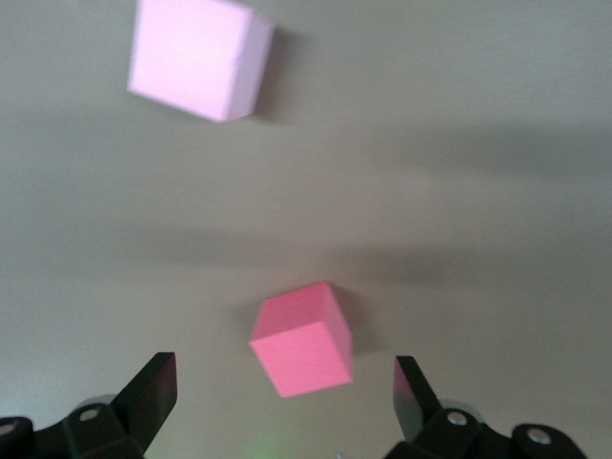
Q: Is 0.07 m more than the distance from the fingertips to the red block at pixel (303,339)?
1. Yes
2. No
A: 2.
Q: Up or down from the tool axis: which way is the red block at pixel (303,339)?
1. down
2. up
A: 1.
